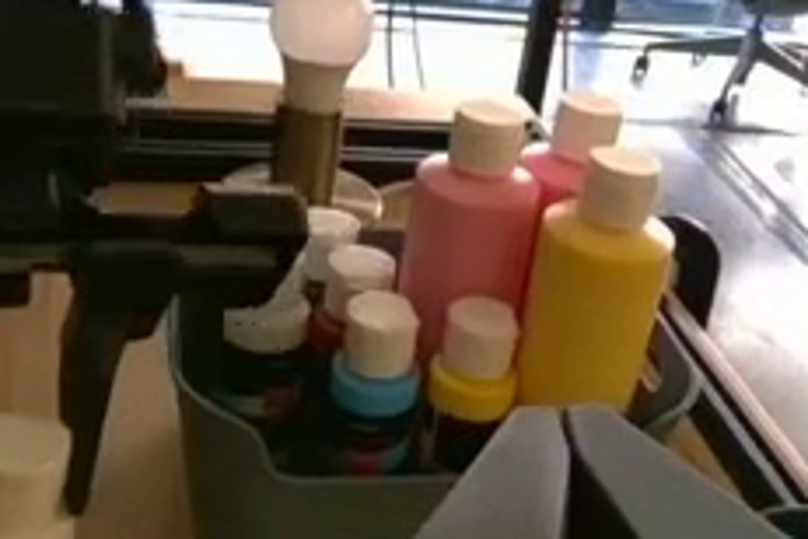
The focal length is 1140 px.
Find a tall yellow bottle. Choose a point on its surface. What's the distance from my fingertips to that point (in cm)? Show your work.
Where the fingertips would meet: at (581, 445), depth ≈ 10.9 cm
Tall yellow bottle: at (606, 246), depth ≈ 40.9 cm
Ahead = object depth − fingertip depth = 40.9 − 10.9 = 30.0 cm
Right of the fingertips ≈ 3.8 cm
Down from the fingertips ≈ -2.0 cm
Straight-line distance = √(ahead² + right² + down²) = √(30.0² + 3.8² + (-2.0)²) = 30.3 cm
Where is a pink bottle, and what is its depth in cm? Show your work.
Position in the image: (473, 197)
Edge pixels: (407, 222), (535, 243)
Size in pixels = √((535 − 407)² + (243 − 222)²) = 130 px
Actual size ≈ 5.0 cm
Distance = focal length × actual size ÷ size in pixels = 1140 × 5.0 ÷ 130 = 43.8 cm
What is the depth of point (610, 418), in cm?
10.1
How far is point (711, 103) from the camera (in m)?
3.57
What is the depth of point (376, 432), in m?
0.42
